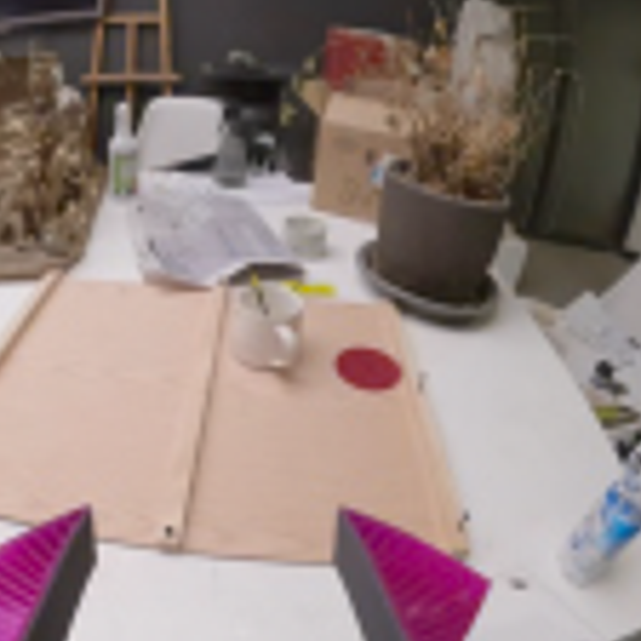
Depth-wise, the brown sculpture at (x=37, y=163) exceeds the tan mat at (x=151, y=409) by 16.9cm.
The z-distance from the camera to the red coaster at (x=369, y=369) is 67.8cm.
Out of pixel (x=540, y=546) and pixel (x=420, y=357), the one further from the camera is pixel (x=420, y=357).
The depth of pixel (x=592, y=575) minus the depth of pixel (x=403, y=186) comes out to -34.1cm.
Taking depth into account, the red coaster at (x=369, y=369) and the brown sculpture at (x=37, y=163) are 62.9cm apart.
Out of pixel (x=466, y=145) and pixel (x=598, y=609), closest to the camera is pixel (x=598, y=609).
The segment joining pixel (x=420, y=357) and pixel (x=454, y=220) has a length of 21.2cm.
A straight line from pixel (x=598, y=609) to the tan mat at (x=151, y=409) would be 56.5cm long.
